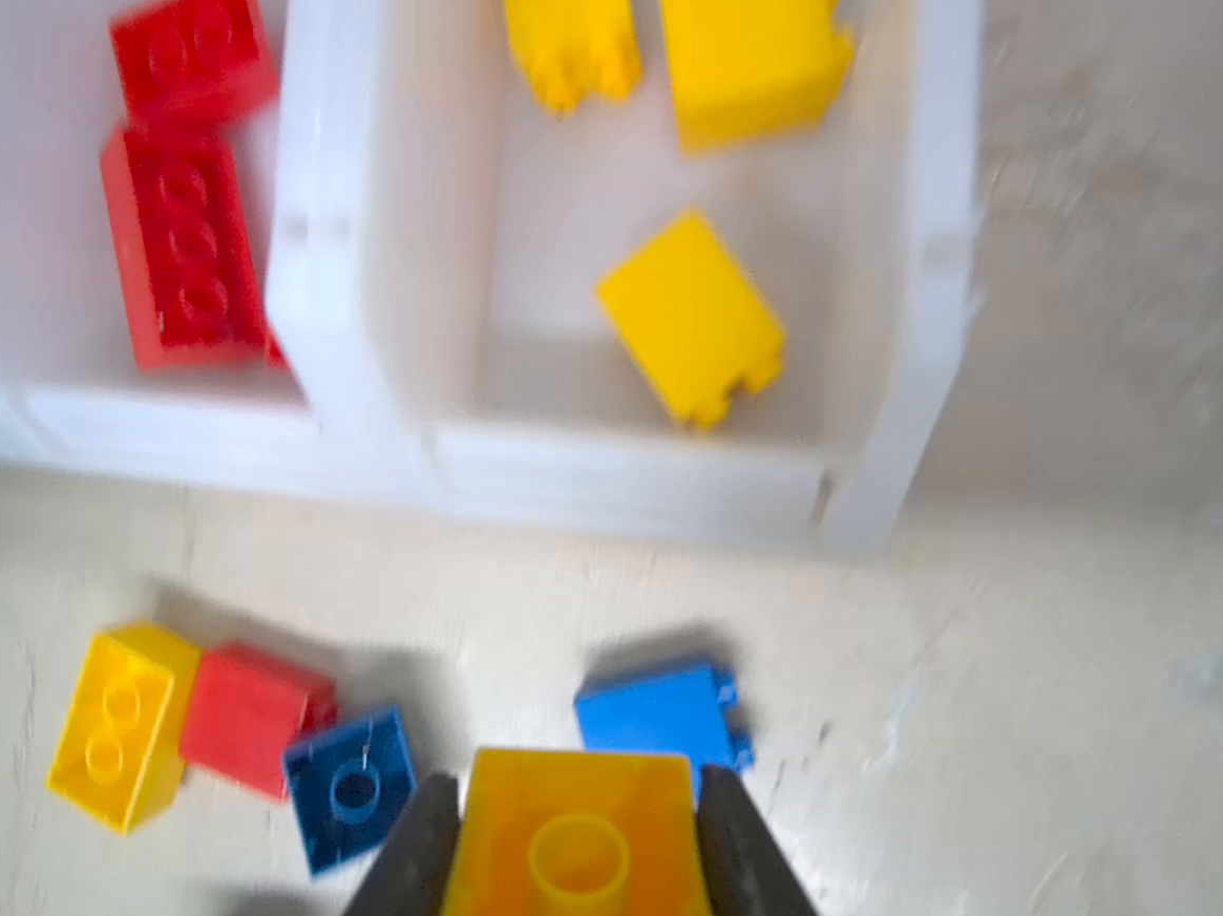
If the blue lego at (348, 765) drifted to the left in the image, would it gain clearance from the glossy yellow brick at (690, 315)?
Yes.
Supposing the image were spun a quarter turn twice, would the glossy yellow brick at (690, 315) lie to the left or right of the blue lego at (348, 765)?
Left.
